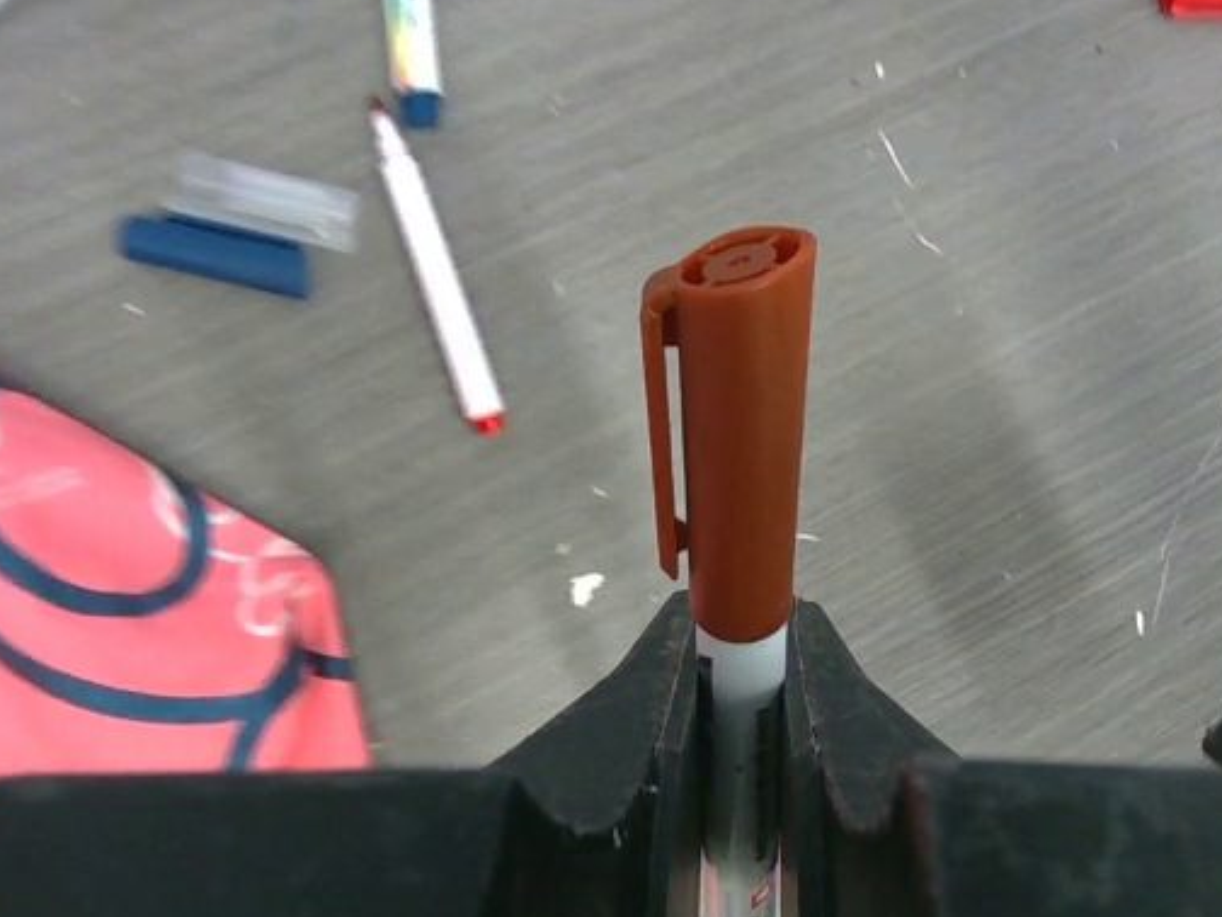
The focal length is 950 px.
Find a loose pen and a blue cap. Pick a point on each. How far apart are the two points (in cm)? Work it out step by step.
Loose pen: pixel (437, 272), depth ≈ 24.1 cm
Blue cap: pixel (212, 255), depth ≈ 22.5 cm
Difference across the image ≈ 4.9 cm
Depth difference = 24.1 - 22.5 = 1.6 cm
Straight-line distance = √(difference across the image² + depth difference²) = √(4.9² + 1.6²) = 5.2 cm
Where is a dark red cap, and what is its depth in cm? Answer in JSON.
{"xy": [745, 420], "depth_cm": 8.3}
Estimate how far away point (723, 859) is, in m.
0.119
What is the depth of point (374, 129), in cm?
23.6
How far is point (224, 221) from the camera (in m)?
0.229
